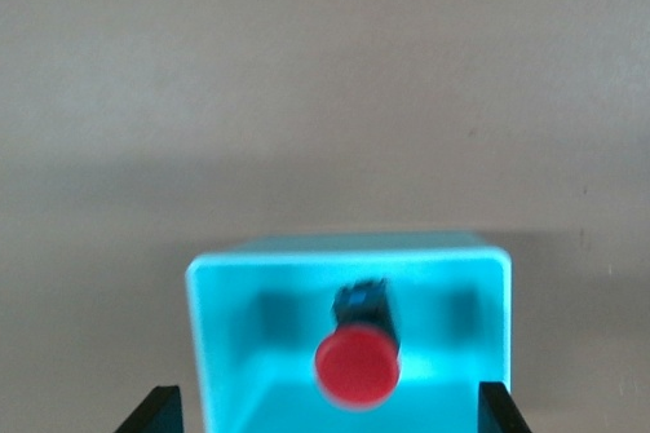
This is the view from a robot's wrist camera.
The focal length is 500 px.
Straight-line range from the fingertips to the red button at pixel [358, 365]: 2.1 inches.
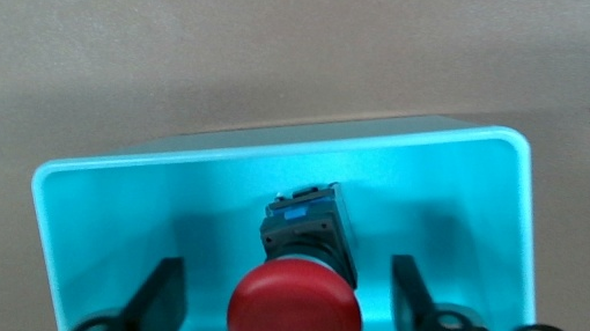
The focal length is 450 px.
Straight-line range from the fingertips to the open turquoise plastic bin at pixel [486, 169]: 3.1 inches.
